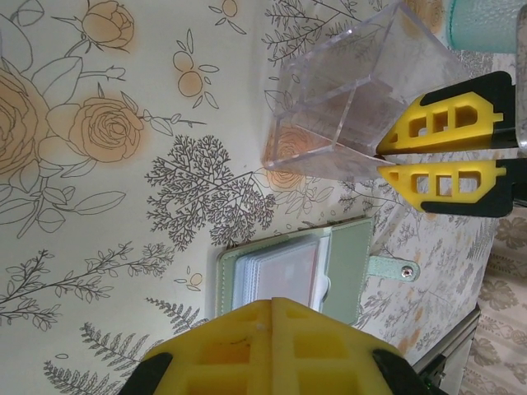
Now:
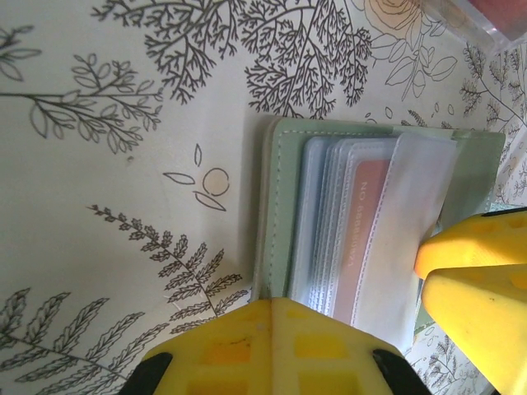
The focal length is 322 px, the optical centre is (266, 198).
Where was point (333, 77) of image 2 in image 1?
[254, 220]
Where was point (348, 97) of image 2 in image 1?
[263, 226]
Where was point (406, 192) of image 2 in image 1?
[297, 269]
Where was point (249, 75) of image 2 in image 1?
[211, 232]
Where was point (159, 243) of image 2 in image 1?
[171, 309]
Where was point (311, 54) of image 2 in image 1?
[241, 214]
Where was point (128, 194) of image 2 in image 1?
[159, 291]
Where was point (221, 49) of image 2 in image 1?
[198, 226]
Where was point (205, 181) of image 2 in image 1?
[191, 280]
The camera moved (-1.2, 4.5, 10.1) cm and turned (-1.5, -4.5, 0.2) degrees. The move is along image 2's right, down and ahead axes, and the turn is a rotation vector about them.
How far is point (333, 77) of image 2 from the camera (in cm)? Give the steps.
Match in image 1: (254, 220)
Lens distortion: small
Corrected for the turn = (254, 220) rotated by (1.5, 4.5, -0.2) degrees = (279, 212)
Disparity in y = 212 − 77 = 135 px
Pixels from centre = 212 − 198 = 14 px
Depth = (focal length × move down − pixels from centre × move ahead) / disparity = (322 × 4.5 − 14 × 10.1) / 135 = (1449 − 141.4) / 135 = 1307.6 / 135 = 9.7 cm
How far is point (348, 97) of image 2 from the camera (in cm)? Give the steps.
Match in image 1: (263, 226)
Lens distortion: small
Corrected for the turn = (263, 226) rotated by (1.5, 4.5, -0.2) degrees = (288, 218)
Disparity in y = 218 − 97 = 121 px
Pixels from centre = 218 − 198 = 20 px
Depth = (focal length × move down − pixels from centre × move ahead) / disparity = (322 × 4.5 − 20 × 10.1) / 121 = (1449 − 202) / 121 = 1247 / 121 = 10.3 cm
